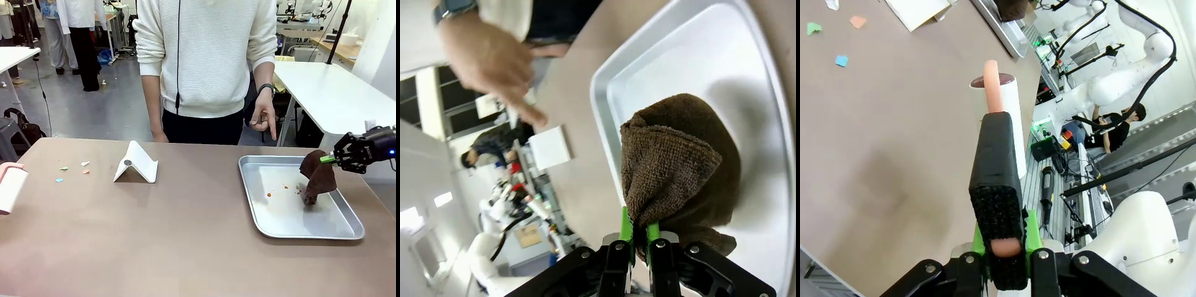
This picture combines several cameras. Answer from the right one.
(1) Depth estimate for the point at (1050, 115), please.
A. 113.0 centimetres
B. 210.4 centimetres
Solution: A
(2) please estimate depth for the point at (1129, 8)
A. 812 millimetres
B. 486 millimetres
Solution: A
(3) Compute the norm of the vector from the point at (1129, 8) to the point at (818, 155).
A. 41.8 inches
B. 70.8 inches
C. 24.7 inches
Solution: A
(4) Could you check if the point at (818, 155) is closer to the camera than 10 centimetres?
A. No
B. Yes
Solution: A
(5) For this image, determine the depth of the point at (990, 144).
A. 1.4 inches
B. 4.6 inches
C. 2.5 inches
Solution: B
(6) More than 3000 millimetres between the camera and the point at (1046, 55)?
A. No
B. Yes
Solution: A
